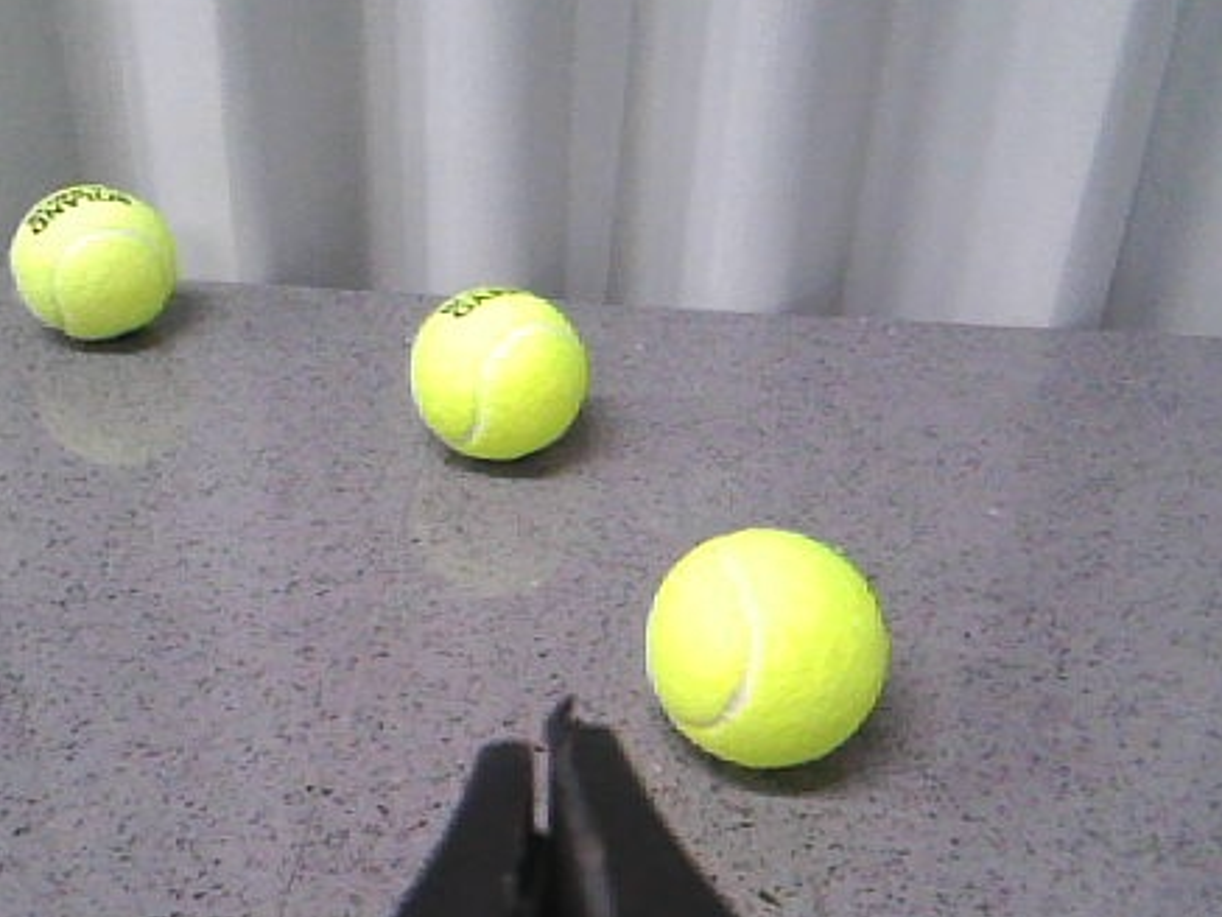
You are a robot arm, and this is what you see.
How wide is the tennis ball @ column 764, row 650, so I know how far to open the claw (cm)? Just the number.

6.7

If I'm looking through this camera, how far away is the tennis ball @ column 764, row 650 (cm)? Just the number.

36.5

